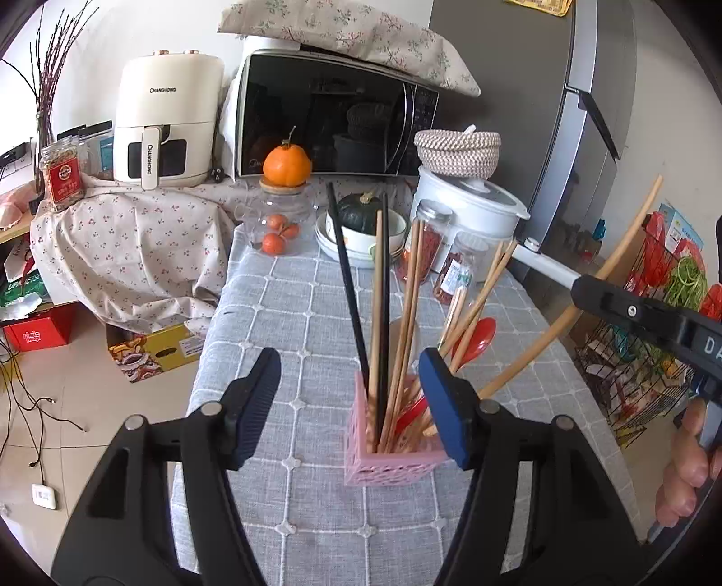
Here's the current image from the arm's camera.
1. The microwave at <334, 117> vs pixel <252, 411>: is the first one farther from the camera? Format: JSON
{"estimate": true}
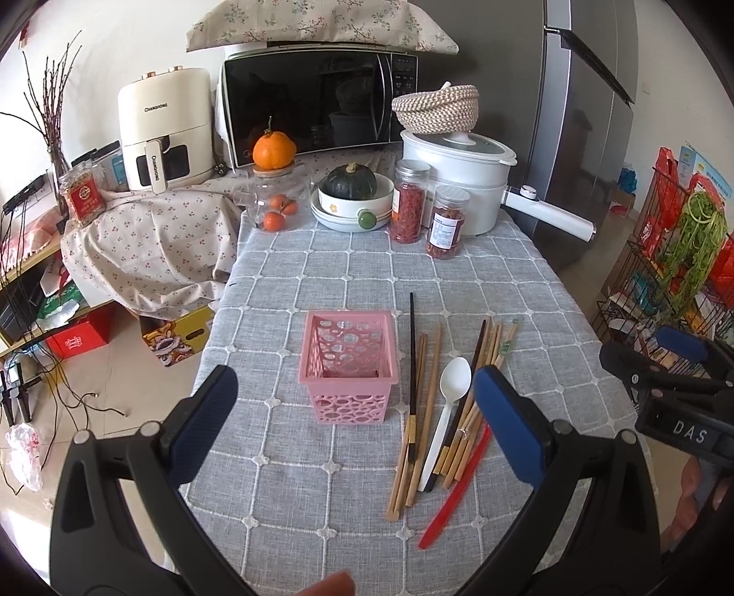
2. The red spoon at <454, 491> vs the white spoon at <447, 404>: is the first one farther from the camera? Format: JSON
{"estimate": false}
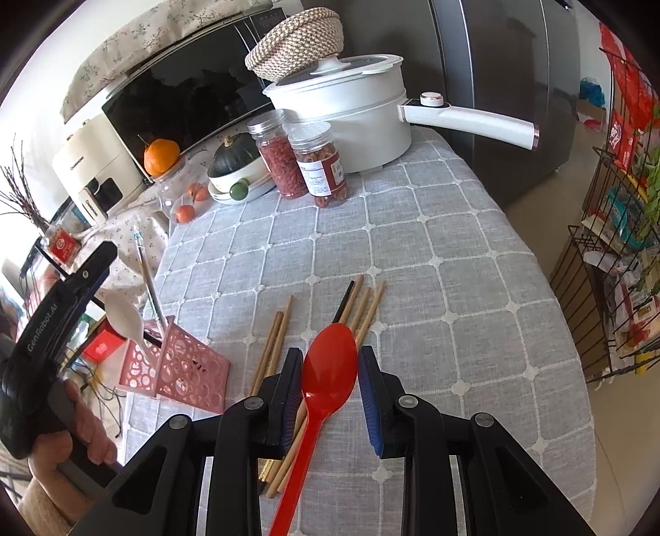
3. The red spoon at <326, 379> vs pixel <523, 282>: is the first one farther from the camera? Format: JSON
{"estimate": false}
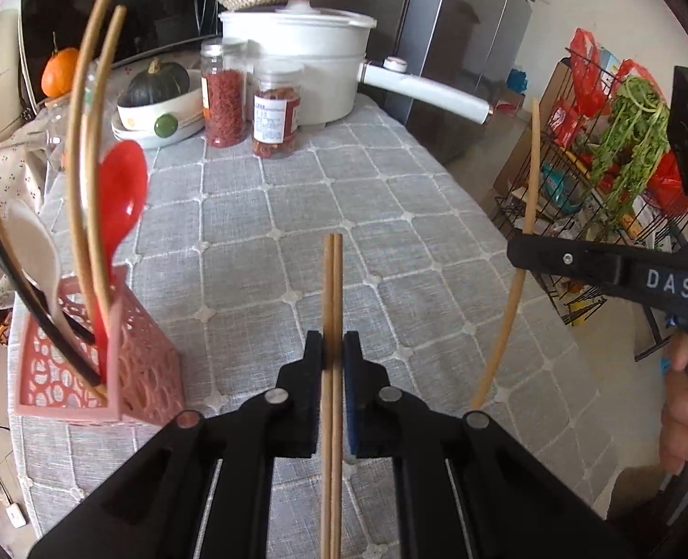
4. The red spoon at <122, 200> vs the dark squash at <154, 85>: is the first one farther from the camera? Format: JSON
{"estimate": false}
